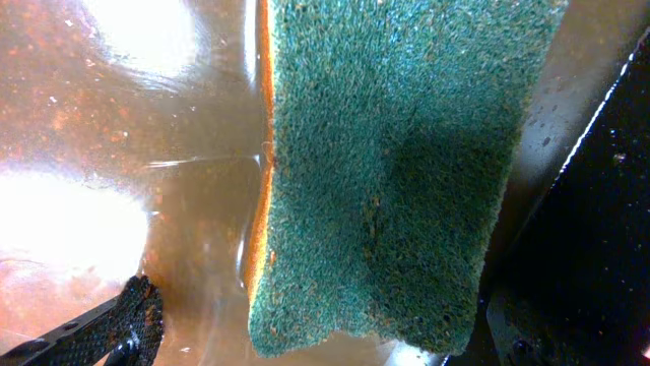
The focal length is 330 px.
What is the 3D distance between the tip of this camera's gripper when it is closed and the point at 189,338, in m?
0.04

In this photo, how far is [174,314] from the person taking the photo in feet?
0.33

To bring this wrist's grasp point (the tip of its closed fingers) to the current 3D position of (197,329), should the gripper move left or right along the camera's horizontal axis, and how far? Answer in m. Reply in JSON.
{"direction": "left", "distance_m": 0.039}

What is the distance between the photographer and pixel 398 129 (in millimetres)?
77

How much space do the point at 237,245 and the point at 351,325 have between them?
39 millimetres

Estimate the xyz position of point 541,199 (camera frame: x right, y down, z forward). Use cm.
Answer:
(6.3, 0.5, 9.4)

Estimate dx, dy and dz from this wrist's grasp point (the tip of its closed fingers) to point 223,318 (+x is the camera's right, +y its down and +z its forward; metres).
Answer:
(-0.030, 0.008, 0.007)

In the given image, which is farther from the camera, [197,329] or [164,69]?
[197,329]

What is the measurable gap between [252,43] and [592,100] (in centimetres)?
9.0

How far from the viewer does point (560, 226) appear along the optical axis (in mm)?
89

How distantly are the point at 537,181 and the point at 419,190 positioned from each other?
0.04m

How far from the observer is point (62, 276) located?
0.304ft

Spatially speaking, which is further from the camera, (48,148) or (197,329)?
(197,329)

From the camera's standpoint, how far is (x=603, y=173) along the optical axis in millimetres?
84

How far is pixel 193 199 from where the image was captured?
90mm

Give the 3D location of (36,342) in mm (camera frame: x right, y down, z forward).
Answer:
(-55, 30, 63)

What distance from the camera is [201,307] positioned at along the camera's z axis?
0.10 metres

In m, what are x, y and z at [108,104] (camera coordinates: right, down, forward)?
(-0.053, -0.020, 0.080)

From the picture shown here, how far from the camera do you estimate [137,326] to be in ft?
0.28

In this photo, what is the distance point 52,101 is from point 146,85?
0.075 feet

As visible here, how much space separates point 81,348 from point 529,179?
117mm

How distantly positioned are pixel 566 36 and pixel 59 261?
0.488 feet

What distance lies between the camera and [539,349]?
7.2 cm

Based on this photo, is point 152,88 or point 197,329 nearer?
point 152,88
